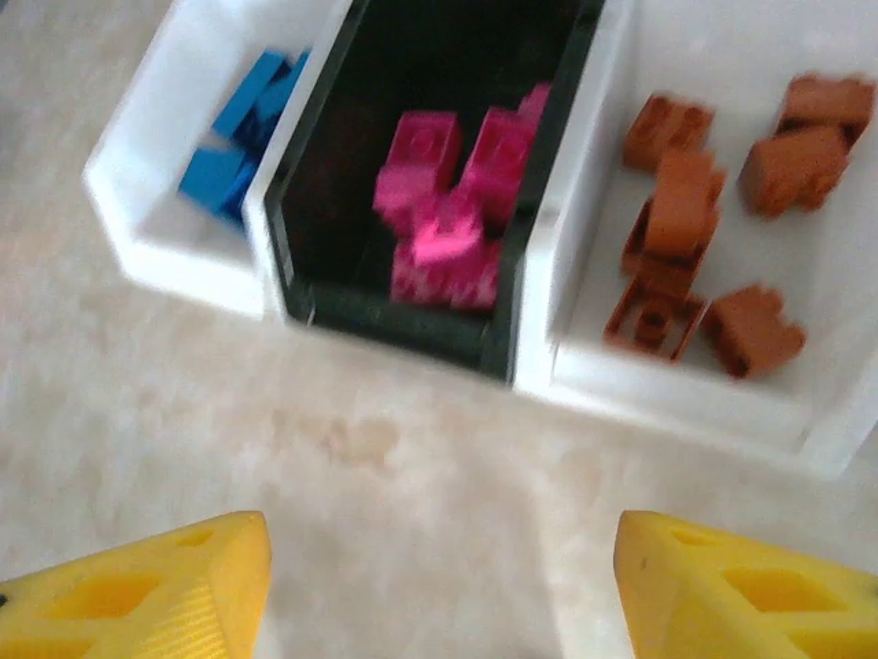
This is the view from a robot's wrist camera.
(1) Going by the picture alone, is the white bin at [723, 54] up or down from the orange lego at [751, 337]? Choose one.
[A] down [B] up
Solution: [B] up
(2) Is the width of the orange lego at [751, 337] larger than 3 inches?
[A] Yes [B] No
Solution: [B] No
(3) Which horizontal direction in the frame leads the black bin at [461, 55] to the white bin at [723, 54]?
[A] left [B] right
Solution: [B] right
(4) Which horizontal direction in the frame leads the orange lego at [751, 337] to the black bin at [461, 55]?
[A] right [B] left
Solution: [B] left
